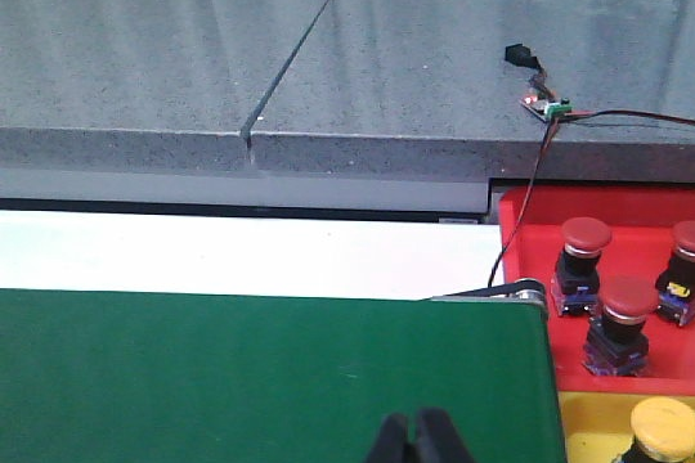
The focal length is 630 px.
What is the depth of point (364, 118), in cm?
58.4
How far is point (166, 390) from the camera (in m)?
0.371
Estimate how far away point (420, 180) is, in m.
0.596
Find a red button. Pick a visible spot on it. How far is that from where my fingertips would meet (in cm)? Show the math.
Where the fingertips would meet: at (424, 462), depth: about 11.7 cm
Red button: at (584, 233), depth: about 47.1 cm
Ahead = object depth - fingertip depth = 47.1 - 11.7 = 35.4 cm
Right of the fingertips: about 12.8 cm
Down from the fingertips: about -7.3 cm
Straight-line distance = sqrt(ahead^2 + right^2 + down^2) = sqrt(35.4^2 + 12.8^2 + (-7.3)^2) = 38.3 cm
